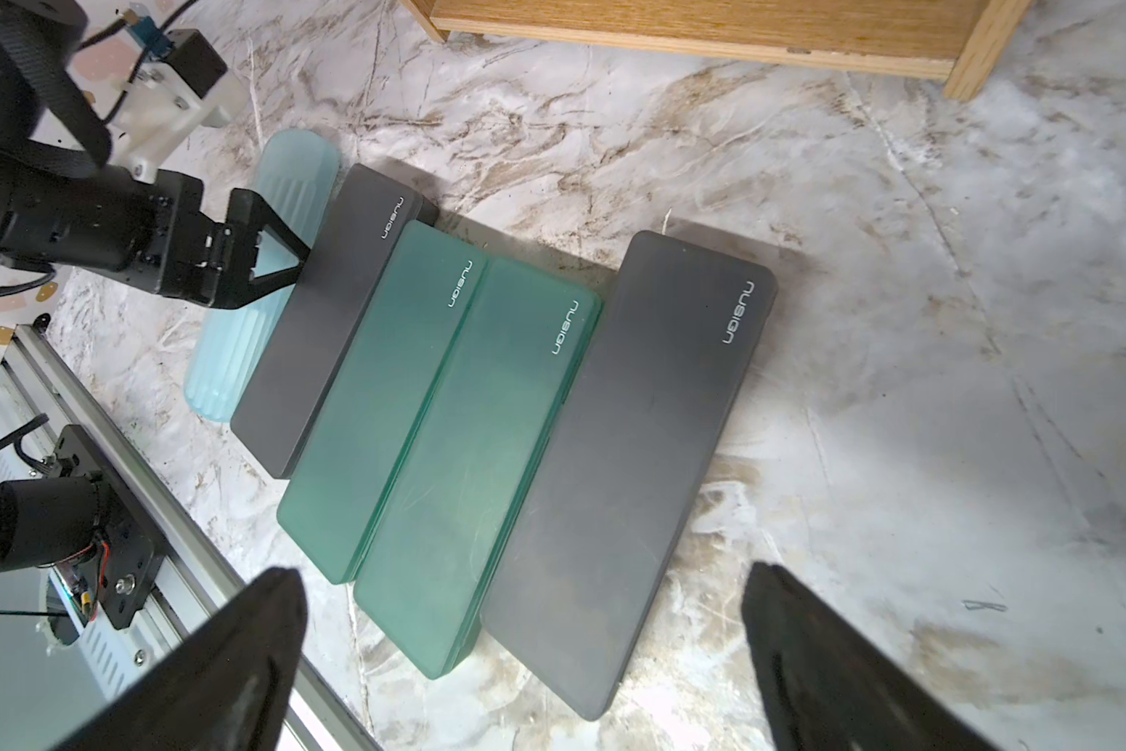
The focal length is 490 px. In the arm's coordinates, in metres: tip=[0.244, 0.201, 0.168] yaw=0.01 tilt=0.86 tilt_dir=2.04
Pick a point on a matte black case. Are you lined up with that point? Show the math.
Matte black case: at (646, 410)
Where the gripper would land if it went straight down: (668, 525)
Offset right in the image ≈ -0.007 m
Offset up in the image ≈ 0.044 m
Image right, in the arm's axes = (cos(yaw), sin(yaw)) = (cos(0.01), sin(0.01)) = (1.000, 0.010)
Image up, in the arm's axes = (-sin(yaw), cos(yaw)) = (-0.010, 1.000)
Move = offset right * image right + offset up * image up = -0.007 * (1.000, 0.010) + 0.044 * (-0.010, 1.000) = (-0.007, 0.044) m
New position = tip + move = (0.244, 0.201) + (-0.007, 0.044) = (0.237, 0.245) m
Length of the move = sqrt((-0.007)^2 + 0.044^2) = 0.045 m
Lined up (within 0.02 m)? 0.045 >= 0.02, so no
